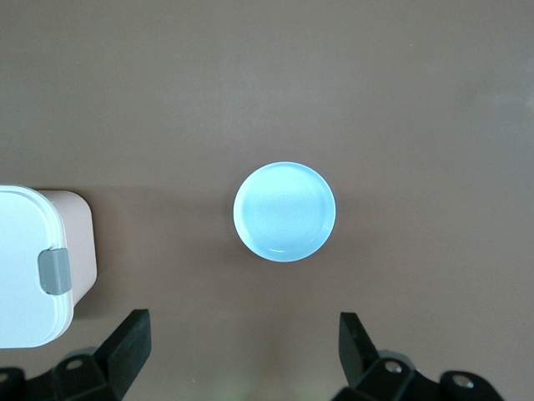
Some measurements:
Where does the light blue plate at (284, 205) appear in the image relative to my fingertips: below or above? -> The light blue plate at (284, 205) appears above the fingertips in the image.
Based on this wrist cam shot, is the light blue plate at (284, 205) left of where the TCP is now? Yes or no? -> No.
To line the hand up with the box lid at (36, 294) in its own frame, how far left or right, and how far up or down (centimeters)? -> The gripper should go 31.6 cm left and 10.4 cm down.
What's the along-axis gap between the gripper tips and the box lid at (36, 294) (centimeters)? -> 28.2 cm from the fingertips.
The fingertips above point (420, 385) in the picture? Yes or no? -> Yes.
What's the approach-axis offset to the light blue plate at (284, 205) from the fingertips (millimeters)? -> Approximately 435 mm.
